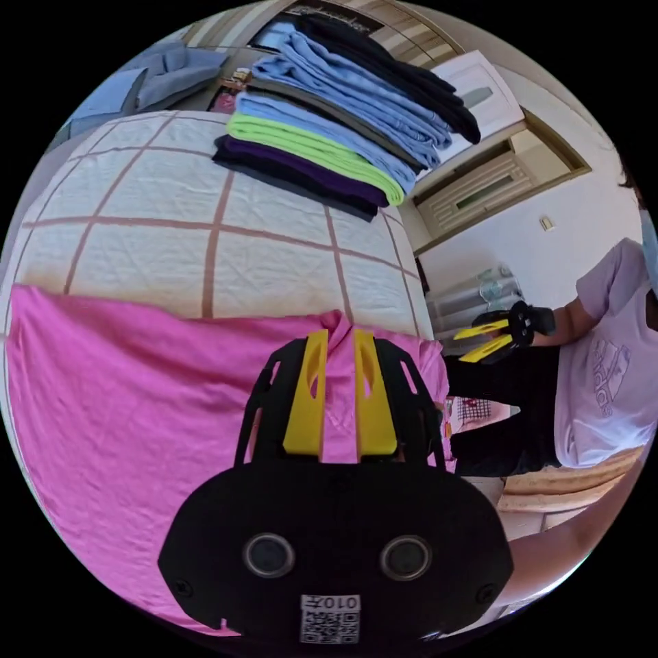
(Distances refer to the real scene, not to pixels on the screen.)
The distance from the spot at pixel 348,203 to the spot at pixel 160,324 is 420 mm.
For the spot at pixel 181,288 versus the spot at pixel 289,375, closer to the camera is the spot at pixel 289,375.
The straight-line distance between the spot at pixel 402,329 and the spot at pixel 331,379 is 238 mm.
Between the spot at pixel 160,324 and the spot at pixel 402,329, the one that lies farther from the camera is the spot at pixel 402,329.
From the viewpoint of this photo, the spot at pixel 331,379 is 237 mm away.
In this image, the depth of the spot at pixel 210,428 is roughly 158 mm.
